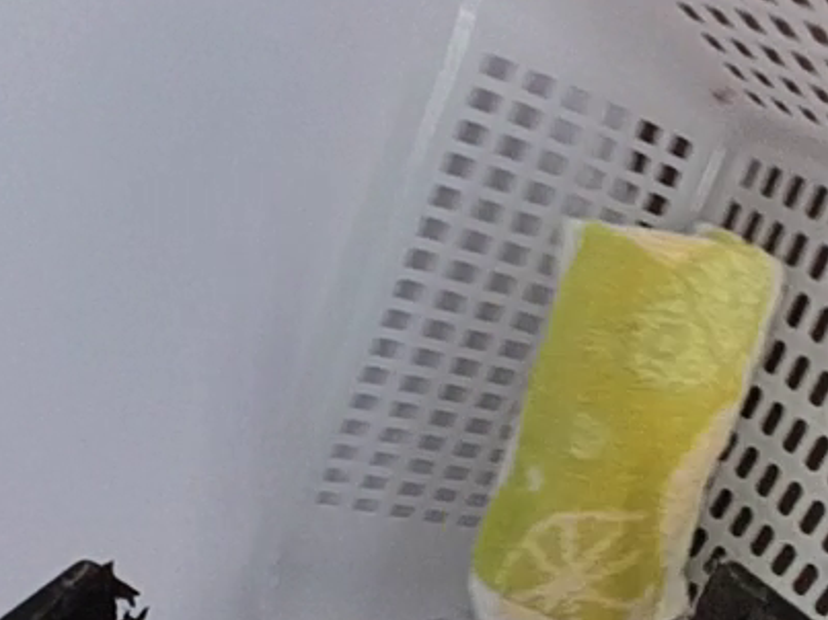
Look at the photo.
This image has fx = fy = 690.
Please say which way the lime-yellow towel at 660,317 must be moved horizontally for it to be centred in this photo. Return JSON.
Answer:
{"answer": "left"}
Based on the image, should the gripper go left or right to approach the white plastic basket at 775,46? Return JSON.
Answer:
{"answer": "right"}
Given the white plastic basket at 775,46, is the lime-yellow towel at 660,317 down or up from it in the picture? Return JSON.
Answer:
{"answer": "down"}
